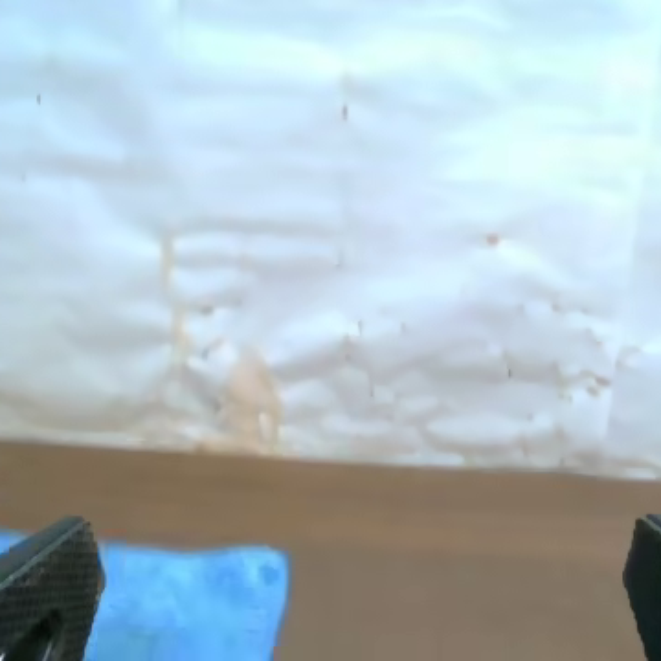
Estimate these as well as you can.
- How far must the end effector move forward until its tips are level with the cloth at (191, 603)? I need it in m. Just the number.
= 0.217
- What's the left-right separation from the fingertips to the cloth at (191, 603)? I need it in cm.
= 12.8 left
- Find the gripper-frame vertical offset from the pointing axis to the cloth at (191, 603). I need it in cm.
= 29.2 down
